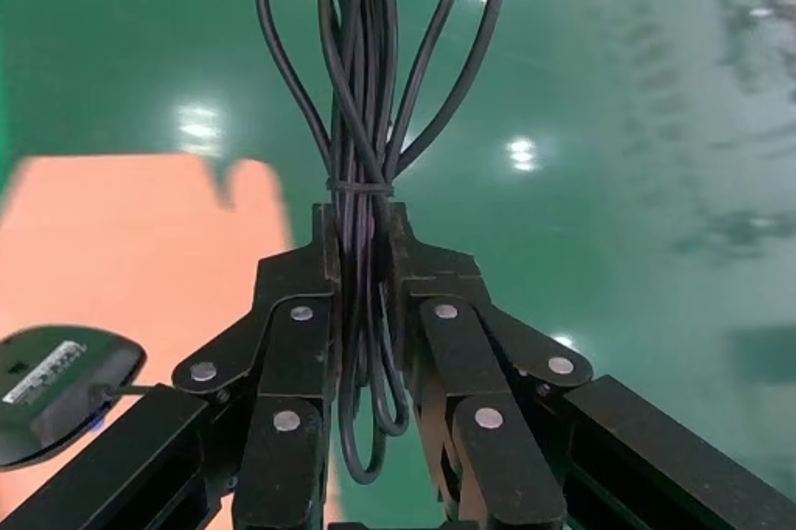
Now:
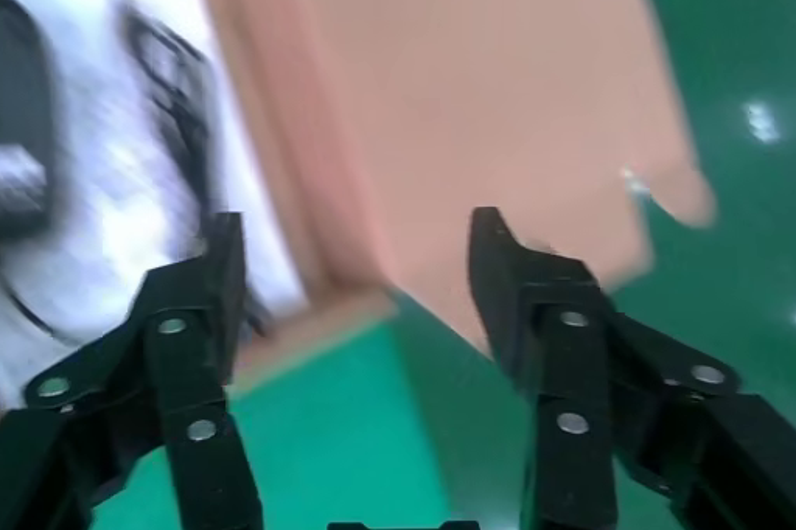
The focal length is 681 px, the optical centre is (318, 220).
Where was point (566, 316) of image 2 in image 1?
on the gripper
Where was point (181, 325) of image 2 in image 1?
on the gripper
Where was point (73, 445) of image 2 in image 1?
on the gripper
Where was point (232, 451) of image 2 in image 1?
on the gripper
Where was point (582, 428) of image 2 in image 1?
on the gripper
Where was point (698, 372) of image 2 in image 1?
on the gripper
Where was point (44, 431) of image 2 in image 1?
on the gripper
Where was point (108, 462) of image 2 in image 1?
on the gripper
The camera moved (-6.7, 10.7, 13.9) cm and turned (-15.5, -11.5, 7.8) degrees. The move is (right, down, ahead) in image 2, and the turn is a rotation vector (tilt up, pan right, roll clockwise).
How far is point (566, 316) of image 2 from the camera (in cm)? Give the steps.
In image 1: it moves with the camera, so can't triangulate
Depth by eye ≈ 11.4 cm
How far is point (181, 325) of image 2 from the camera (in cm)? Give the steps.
In image 1: it moves with the camera, so can't triangulate
Depth by eye ≈ 11.5 cm
